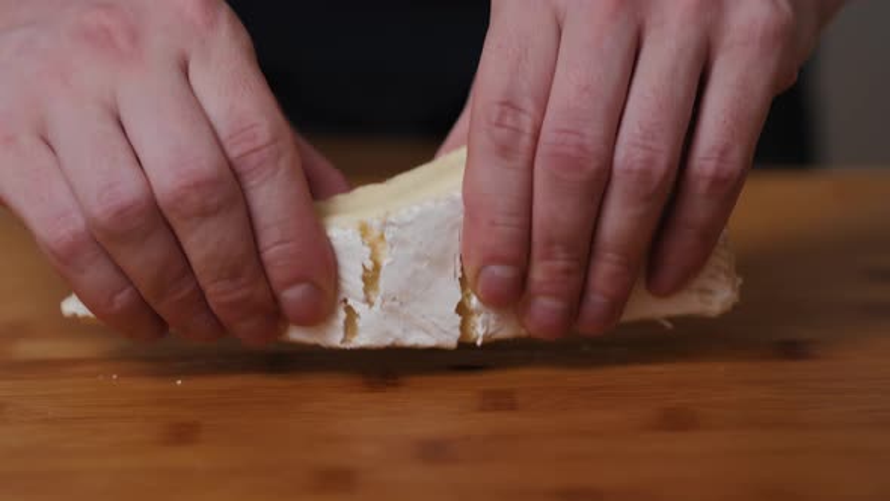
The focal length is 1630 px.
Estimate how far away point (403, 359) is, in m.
0.418
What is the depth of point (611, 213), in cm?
38.0
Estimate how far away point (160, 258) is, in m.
0.382
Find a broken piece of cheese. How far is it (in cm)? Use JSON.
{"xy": [429, 272], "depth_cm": 39.9}
